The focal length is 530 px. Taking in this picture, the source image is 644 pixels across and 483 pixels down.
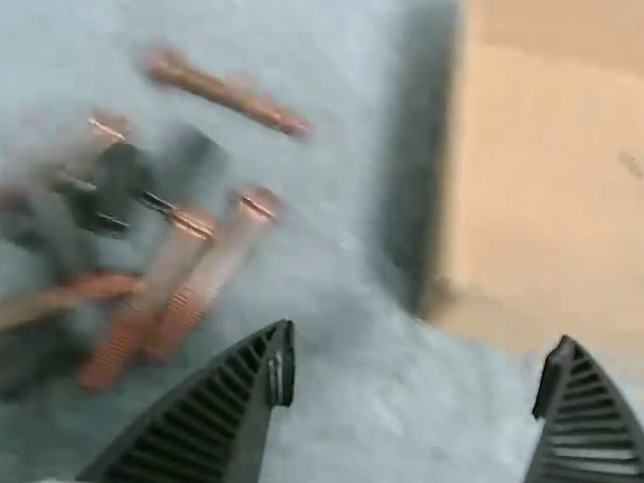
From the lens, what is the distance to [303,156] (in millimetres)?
225

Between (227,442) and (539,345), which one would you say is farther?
(539,345)

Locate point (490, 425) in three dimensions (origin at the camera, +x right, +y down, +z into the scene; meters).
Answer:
(0.057, 0.062, 0.179)

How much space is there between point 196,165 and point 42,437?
11.4cm

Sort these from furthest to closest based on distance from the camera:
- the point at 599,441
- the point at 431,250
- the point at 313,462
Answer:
1. the point at 431,250
2. the point at 313,462
3. the point at 599,441

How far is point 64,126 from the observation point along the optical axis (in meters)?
0.228

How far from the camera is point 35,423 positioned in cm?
17.7

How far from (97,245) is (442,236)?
130 millimetres

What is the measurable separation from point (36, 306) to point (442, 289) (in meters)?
0.138

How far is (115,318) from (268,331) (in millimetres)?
96

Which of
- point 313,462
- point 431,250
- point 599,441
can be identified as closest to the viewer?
point 599,441

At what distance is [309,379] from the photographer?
0.185 m

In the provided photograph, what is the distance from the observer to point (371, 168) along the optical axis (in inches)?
8.82

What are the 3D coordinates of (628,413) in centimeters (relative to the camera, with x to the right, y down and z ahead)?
(5.3, 3.0, 9.0)

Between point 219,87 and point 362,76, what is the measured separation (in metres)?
0.067

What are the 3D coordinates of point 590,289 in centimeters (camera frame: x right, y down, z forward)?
(10.3, 1.8, 20.1)

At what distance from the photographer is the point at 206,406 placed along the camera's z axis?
9.7 cm

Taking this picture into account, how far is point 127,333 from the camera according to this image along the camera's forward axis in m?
0.185

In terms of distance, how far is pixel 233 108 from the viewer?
0.752ft

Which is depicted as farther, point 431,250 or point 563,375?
point 431,250

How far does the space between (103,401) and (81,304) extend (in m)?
0.035

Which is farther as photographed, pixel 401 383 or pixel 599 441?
pixel 401 383

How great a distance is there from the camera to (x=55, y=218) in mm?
197
